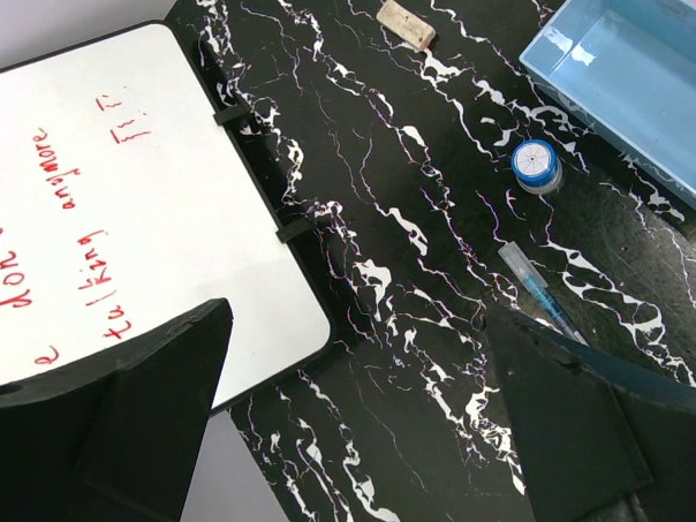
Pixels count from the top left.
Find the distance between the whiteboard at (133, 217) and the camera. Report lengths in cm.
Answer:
41.6
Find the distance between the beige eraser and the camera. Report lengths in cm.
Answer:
38.9
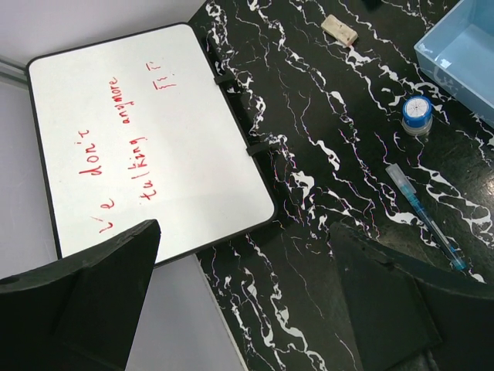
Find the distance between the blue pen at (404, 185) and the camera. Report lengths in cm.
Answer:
37.2
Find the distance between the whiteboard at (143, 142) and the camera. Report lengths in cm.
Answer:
46.1
